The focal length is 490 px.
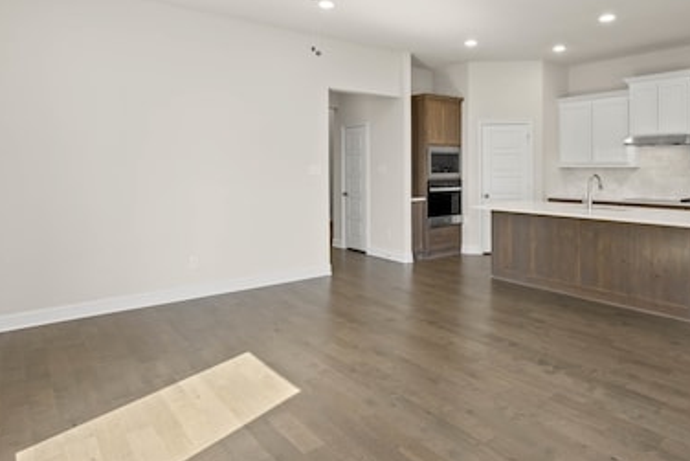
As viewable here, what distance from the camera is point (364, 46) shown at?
625 centimetres

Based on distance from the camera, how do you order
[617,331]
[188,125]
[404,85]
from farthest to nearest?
[404,85] > [188,125] > [617,331]

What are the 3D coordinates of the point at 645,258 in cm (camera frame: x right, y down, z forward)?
(280, 24, 448)

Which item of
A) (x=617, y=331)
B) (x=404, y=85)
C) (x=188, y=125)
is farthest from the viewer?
(x=404, y=85)

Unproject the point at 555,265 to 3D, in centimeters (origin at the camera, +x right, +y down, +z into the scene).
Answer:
(226, 35, 523)

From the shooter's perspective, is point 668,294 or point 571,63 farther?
point 571,63

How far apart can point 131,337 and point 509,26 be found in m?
4.98

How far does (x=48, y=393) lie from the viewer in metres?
3.29

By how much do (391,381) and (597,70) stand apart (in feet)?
20.8

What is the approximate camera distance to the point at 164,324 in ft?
14.9

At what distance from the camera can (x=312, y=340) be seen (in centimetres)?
404

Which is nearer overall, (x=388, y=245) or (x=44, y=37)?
(x=44, y=37)

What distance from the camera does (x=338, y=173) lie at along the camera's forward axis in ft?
27.0

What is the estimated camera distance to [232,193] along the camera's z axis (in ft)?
17.9

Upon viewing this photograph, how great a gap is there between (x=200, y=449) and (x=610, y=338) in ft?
10.1

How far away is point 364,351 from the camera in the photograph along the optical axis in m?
3.79

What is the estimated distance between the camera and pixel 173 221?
5.14 m

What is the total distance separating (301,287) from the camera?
5.66 m

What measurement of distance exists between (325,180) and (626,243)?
3406 mm

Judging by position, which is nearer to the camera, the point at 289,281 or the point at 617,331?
the point at 617,331

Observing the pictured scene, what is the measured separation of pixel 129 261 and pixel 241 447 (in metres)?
2.87

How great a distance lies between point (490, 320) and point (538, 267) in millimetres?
1343

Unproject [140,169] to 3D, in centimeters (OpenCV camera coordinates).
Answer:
(-197, -62, 489)
